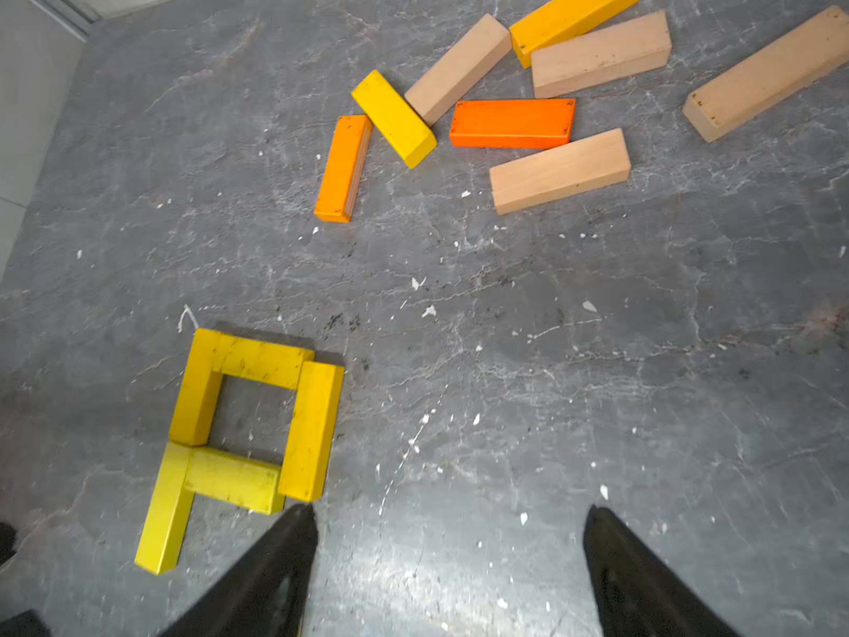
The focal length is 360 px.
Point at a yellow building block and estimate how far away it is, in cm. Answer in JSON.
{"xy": [312, 428], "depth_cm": 25.9}
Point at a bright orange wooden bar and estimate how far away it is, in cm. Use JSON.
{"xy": [492, 122], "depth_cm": 26.5}
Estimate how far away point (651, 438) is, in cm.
20.8
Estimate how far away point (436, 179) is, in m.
0.29
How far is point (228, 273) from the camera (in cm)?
33.5
